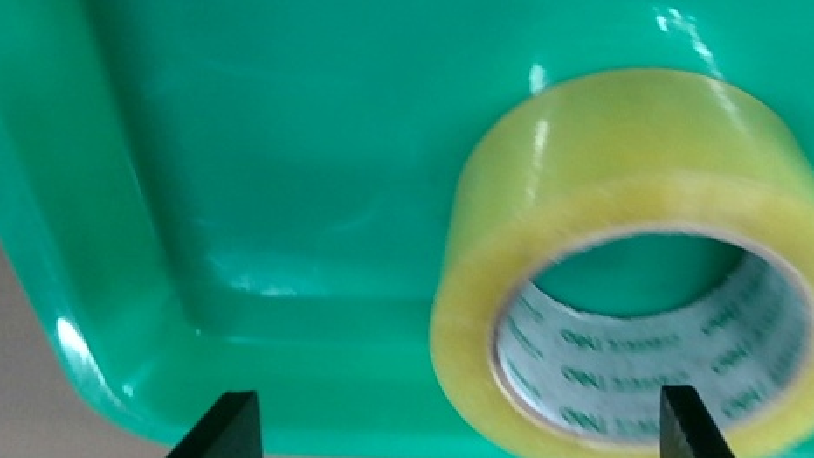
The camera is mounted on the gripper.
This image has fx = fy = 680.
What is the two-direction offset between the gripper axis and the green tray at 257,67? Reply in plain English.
It's 0.057 metres to the left and 0.081 metres up.
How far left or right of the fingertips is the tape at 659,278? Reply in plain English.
Best guess: 0.060 metres to the right.
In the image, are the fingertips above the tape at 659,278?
No.
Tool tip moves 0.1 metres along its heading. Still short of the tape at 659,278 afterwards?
No.
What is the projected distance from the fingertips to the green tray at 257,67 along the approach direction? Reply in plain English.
0.025 metres or so.
